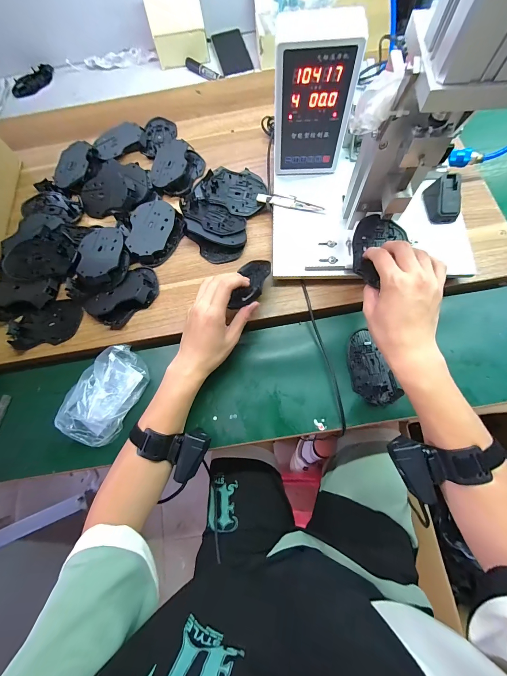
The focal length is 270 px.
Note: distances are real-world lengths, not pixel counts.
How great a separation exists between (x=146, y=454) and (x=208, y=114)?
70.0 cm

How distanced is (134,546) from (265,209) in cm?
55.0

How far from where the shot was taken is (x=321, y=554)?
1.600ft

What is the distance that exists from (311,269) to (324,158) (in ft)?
0.663

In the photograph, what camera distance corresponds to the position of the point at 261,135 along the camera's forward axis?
1.847 feet

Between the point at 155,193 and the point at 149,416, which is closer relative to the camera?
the point at 149,416

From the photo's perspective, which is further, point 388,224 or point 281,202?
point 281,202

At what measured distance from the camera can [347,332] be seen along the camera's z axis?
453 millimetres

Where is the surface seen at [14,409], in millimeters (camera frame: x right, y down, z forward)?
(-388, 116, 436)

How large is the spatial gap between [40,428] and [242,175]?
55.5 centimetres

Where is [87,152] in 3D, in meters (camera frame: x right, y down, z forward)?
(-0.340, -0.379, 0.550)

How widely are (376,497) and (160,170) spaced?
744 mm

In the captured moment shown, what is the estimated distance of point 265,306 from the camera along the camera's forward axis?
436 millimetres

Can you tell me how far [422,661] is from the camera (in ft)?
0.868

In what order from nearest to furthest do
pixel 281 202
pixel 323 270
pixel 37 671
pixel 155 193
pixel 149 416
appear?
pixel 37 671 → pixel 149 416 → pixel 323 270 → pixel 281 202 → pixel 155 193

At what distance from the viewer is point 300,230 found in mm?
442

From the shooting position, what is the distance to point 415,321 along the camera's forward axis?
0.977ft

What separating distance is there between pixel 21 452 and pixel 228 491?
0.345m

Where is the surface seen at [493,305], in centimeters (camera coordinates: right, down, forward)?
(38.9, -5.3, 43.7)

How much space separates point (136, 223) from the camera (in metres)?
0.475

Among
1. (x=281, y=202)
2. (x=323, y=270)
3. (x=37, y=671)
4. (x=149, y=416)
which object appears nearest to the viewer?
(x=37, y=671)

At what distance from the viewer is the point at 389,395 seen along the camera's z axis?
1.319 feet

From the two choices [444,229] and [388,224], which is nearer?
[388,224]
